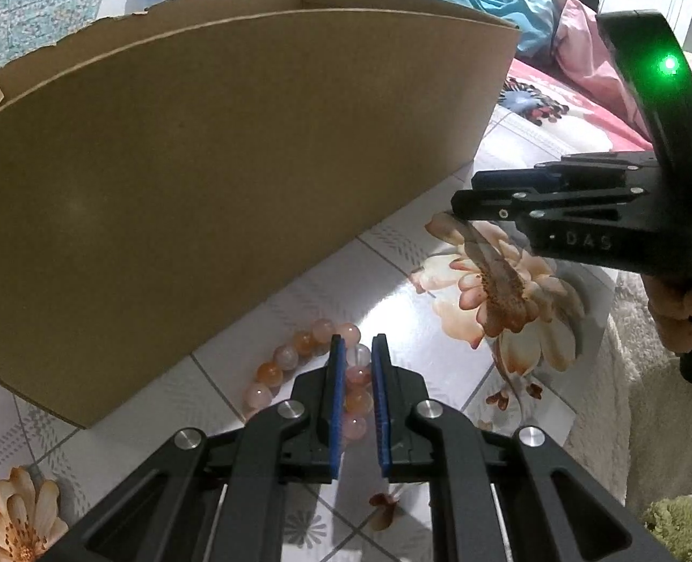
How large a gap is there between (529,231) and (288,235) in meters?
0.10

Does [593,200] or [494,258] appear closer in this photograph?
[593,200]

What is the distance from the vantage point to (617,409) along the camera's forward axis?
12.0 cm

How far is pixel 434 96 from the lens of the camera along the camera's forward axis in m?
0.12

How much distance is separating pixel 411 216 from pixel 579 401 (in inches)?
5.40

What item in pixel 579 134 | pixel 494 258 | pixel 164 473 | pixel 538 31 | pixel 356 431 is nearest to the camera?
pixel 164 473

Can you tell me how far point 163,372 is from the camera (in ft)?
0.38

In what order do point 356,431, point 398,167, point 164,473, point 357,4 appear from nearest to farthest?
point 164,473 < point 356,431 < point 398,167 < point 357,4

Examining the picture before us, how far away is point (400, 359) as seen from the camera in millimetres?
132

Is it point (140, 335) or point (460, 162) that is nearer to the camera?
point (140, 335)

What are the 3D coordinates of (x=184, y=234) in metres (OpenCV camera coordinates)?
(-0.044, -0.012, 0.081)

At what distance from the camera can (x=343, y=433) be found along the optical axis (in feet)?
0.37

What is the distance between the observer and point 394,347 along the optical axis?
13.6 cm

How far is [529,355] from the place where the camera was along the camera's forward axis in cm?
13.8

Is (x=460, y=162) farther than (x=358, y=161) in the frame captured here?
Yes

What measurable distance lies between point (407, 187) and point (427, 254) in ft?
0.12

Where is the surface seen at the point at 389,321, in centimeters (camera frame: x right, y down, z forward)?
(1.9, 1.8, 14.3)

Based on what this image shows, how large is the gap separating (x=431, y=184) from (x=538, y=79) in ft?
1.32

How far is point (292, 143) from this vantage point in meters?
0.09

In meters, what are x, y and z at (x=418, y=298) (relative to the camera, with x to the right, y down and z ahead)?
(0.034, 0.008, 0.152)

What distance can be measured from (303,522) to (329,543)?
12mm

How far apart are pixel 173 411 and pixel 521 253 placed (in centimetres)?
19.7

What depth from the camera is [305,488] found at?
0.10m
